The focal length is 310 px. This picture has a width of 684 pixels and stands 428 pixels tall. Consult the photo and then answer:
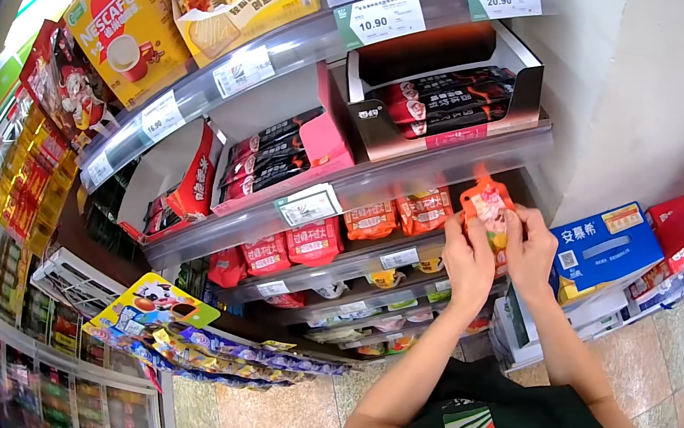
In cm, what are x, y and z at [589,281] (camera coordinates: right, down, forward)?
(39.8, 11.6, 37.6)

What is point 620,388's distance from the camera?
827 mm

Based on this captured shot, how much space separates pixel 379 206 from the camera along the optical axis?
471 mm

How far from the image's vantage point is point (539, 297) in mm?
309

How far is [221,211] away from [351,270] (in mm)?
273

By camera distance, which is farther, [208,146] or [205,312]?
[205,312]

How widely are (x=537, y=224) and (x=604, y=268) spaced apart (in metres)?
0.230

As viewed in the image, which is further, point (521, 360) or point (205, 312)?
point (521, 360)

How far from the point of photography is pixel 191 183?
1.165 ft

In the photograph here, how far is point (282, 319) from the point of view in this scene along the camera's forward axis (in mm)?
835

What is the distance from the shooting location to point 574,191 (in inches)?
13.95

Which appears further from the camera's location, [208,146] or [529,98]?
[208,146]

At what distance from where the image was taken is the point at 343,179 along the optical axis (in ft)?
1.092

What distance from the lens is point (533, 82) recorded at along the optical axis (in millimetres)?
228

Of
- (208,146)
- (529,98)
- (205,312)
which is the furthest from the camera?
(205,312)

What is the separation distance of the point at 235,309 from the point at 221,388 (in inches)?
52.08

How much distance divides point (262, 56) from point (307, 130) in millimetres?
82

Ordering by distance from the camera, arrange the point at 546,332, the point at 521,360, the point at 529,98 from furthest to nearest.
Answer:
the point at 521,360 > the point at 546,332 > the point at 529,98

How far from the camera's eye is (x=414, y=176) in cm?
44.1

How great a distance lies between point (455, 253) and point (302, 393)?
1435 mm

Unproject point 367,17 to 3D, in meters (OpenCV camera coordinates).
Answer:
(0.011, -0.160, 0.216)

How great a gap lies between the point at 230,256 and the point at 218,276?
0.149 ft

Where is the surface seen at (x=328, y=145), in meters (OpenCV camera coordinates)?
(-0.015, -0.066, 0.300)
